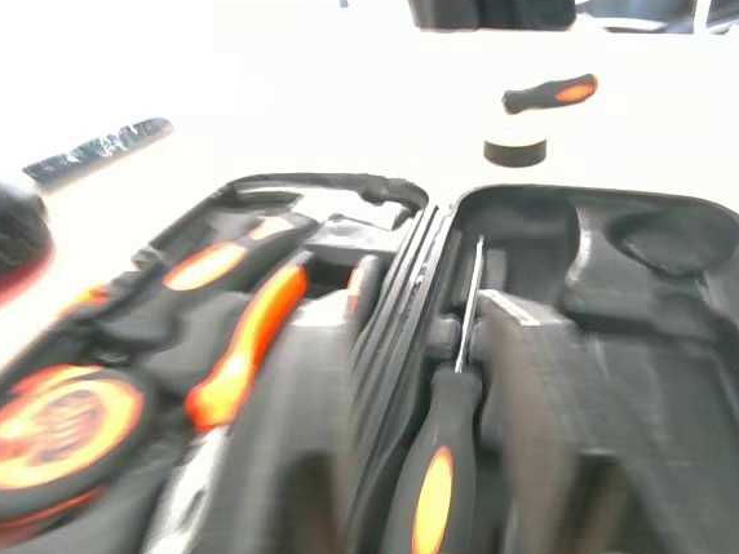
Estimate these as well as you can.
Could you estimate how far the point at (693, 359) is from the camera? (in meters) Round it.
0.19 m
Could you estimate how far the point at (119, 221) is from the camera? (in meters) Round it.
0.35 m
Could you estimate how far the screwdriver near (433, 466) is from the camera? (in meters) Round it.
0.15 m
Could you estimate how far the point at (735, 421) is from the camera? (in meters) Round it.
0.17 m
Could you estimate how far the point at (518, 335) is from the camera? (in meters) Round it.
0.08 m
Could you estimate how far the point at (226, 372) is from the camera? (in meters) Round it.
0.19 m
